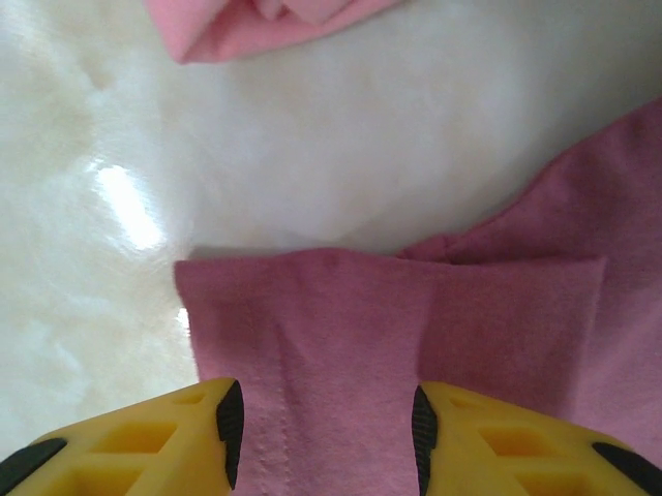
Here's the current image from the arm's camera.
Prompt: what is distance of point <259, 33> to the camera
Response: 0.077 metres

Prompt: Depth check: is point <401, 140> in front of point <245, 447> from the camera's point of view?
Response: yes

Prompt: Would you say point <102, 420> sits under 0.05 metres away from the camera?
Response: no

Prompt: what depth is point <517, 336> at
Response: 0.101 metres

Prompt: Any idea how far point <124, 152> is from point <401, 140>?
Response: 0.063 metres

